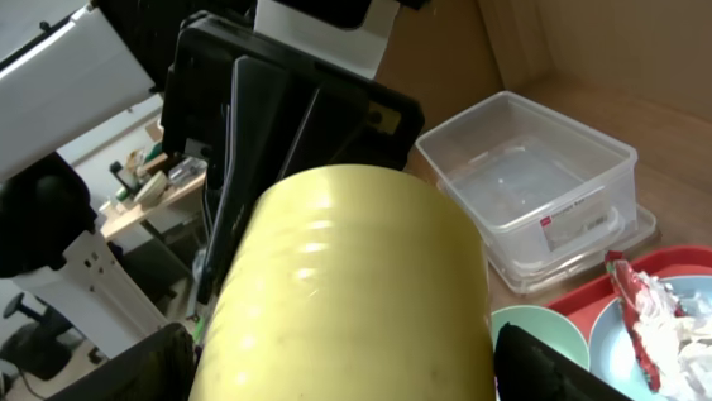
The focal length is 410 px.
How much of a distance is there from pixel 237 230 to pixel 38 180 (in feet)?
1.043

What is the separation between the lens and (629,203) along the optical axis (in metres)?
0.479

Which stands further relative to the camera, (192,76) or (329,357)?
(192,76)

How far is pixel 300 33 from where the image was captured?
0.143 m

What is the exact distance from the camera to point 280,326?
0.260 feet

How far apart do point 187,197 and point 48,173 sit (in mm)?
2219

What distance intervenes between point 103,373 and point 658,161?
26.74 inches

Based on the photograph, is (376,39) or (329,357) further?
(376,39)

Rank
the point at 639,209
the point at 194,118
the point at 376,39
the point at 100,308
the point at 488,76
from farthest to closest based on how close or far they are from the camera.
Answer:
the point at 488,76 → the point at 639,209 → the point at 100,308 → the point at 194,118 → the point at 376,39

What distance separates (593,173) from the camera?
56.1cm

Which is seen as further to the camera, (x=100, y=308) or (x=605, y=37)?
(x=605, y=37)

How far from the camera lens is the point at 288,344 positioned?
2.99 inches

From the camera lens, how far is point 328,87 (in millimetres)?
137

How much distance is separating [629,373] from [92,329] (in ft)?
1.618

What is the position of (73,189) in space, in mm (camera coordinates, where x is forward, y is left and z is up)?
(347, 246, 10)

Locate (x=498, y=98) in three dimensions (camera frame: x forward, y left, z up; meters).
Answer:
(0.708, -0.245, 0.176)

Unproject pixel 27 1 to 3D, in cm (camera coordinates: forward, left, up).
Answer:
(234.7, 196.7, 118.8)

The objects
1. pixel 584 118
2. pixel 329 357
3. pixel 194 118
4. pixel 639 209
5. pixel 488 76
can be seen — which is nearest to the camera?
pixel 329 357

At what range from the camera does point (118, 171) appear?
2.442m

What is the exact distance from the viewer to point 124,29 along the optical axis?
20.9cm

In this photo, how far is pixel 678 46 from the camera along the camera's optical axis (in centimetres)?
54.6

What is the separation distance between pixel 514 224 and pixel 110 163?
2805 mm

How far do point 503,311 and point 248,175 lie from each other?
417mm
